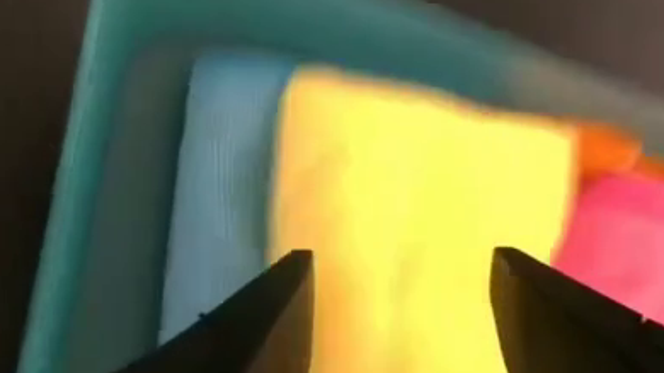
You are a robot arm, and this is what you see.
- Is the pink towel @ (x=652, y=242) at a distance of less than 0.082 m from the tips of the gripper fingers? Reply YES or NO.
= NO.
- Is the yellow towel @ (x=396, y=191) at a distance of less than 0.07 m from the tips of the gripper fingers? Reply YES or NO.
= YES.
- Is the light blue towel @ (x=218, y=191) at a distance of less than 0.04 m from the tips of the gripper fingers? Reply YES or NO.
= NO.
